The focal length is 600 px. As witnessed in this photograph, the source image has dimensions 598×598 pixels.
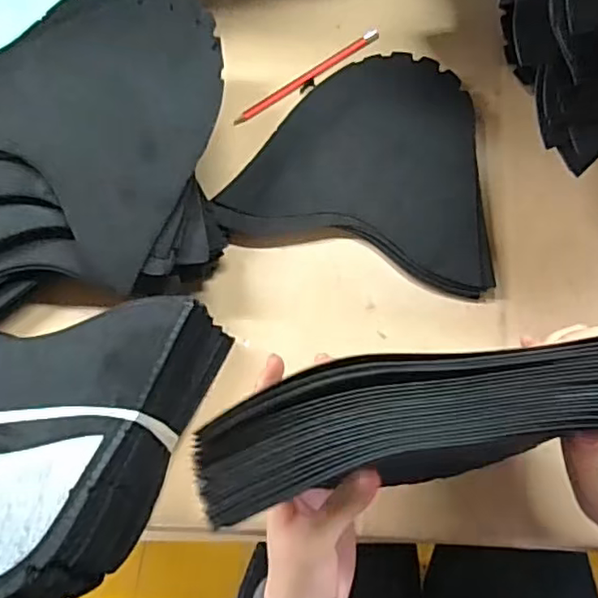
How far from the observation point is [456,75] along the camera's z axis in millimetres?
552

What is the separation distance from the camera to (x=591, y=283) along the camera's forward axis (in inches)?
19.43

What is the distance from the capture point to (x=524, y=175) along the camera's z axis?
0.537 meters

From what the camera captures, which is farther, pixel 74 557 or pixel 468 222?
pixel 468 222

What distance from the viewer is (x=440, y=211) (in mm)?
523

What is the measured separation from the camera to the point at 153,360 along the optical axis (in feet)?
1.554

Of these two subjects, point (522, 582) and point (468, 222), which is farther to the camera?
point (522, 582)

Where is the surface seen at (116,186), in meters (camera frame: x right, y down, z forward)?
(-0.150, -0.096, 0.521)

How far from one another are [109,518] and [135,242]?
0.214m

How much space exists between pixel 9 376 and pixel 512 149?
1.542ft

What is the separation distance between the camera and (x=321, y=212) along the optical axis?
55.4 cm

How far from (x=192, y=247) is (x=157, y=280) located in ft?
0.129

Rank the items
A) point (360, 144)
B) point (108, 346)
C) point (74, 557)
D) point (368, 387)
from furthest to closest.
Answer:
point (360, 144), point (108, 346), point (74, 557), point (368, 387)

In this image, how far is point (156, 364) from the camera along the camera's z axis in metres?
0.474

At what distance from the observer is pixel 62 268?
54.4 centimetres

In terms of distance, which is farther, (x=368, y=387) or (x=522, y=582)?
(x=522, y=582)

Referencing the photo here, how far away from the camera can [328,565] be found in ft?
1.098

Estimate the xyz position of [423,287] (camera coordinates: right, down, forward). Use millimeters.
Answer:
(112, -11, 519)

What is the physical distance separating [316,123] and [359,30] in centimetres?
13.7

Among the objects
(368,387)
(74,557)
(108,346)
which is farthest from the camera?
(108,346)

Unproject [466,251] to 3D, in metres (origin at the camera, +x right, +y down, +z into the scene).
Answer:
(0.148, -0.042, 0.510)

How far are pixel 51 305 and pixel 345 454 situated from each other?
386 millimetres

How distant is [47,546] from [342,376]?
255mm
